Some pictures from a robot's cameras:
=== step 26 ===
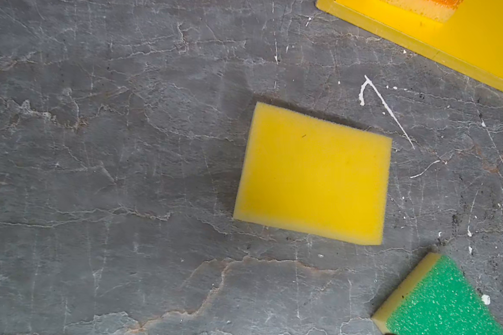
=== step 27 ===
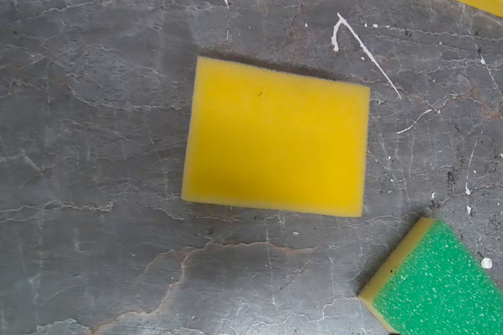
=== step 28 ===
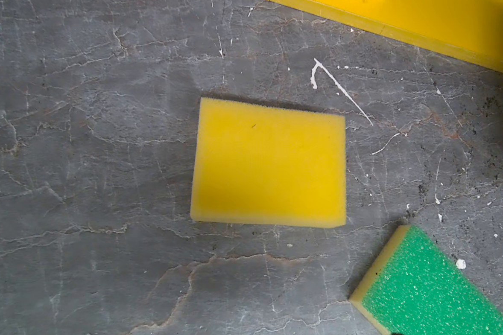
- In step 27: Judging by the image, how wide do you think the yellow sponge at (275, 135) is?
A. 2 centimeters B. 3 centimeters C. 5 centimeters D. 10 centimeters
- D
